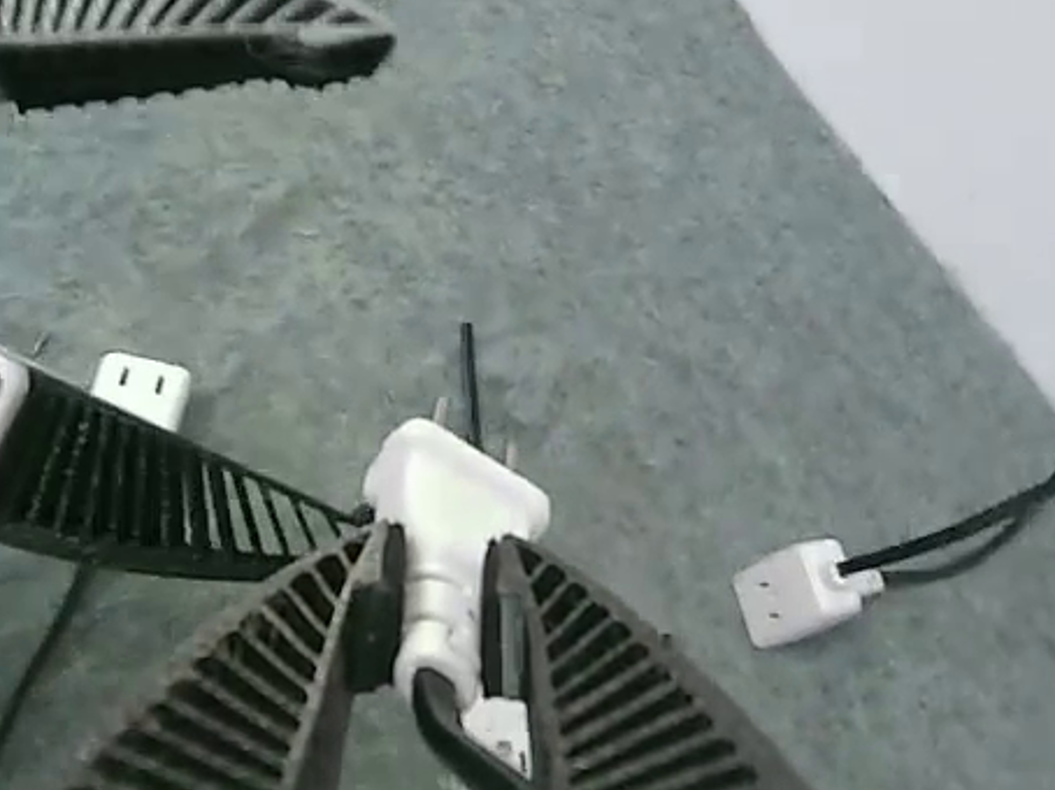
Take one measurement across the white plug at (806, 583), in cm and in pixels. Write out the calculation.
True span ≈ 3.1 cm
Edges: (792, 545), (824, 630)
Apparent span = √((824 − 792)² + (630 − 545)²) = 91 px
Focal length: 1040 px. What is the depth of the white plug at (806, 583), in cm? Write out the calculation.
Depth = focal length × true span ÷ apparent span = 1040 × 3.1 ÷ 91 = 35.4 cm
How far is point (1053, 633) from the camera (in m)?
0.45
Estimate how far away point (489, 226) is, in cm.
45.6
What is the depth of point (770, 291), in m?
0.49
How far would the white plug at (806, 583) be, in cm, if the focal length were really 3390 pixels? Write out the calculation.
Depth = focal length × true span ÷ apparent span = 3390 × 3.1 ÷ 91 = 115.5 cm
